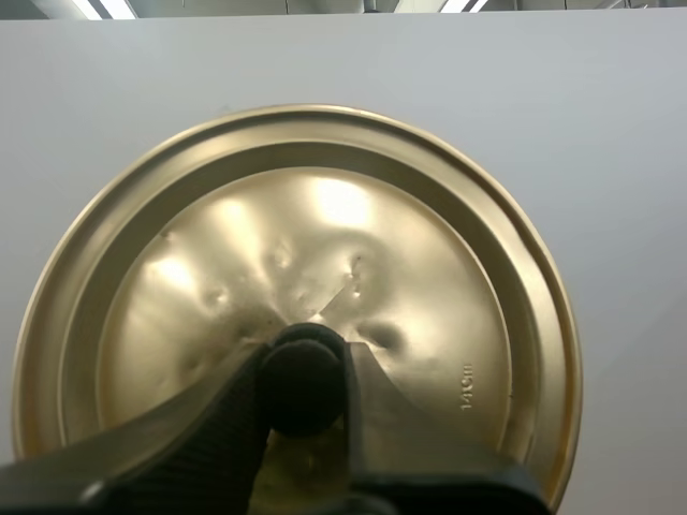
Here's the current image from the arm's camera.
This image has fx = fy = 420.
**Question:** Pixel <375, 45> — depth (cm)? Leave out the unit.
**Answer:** 40.1

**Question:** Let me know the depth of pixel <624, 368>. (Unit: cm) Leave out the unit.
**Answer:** 48.8

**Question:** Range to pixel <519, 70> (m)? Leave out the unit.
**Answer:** 0.423

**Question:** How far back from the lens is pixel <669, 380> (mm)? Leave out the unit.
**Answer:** 499

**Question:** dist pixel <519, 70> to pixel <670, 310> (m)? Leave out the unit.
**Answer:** 0.334

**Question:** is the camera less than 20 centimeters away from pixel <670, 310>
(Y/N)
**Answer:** N

